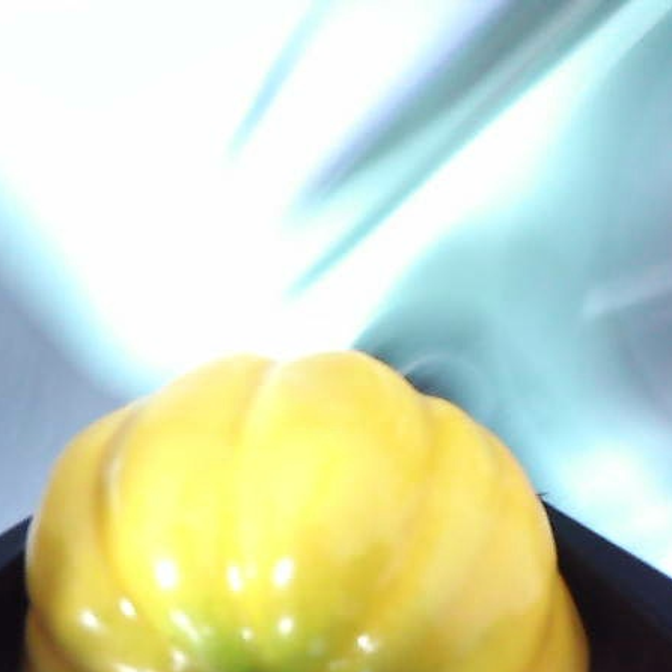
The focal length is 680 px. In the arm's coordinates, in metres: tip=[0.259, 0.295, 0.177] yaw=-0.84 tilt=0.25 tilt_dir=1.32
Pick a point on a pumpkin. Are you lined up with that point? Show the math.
Pumpkin: pixel (303, 552)
Going straight down, the gripper lands at: (299, 522)
Error right in the image ≈ 0.006 m
Error up in the image ≈ 0.015 m, after correcting for the viewing angle (in raw pixels, the point is below the landing spot)
Image right, in the arm's axes = (cos(yaw), sin(yaw)) = (cos(-0.84), sin(-0.84)) = (0.667, -0.745)
Image up, in the arm's axes = (-sin(yaw), cos(yaw)) = (0.745, 0.667)
Move = error right · image right + error up · image up = 0.006 · (0.667, -0.745) + 0.015 · (0.745, 0.667) = (0.015, 0.006) m
Goal = tip + move = (0.259, 0.295) + (0.015, 0.006) = (0.274, 0.301) m
Distance to move = √(0.015² + 0.006²) = 0.016 m
Lined up (within 0.02 m)? 0.016 < 0.02, so yes
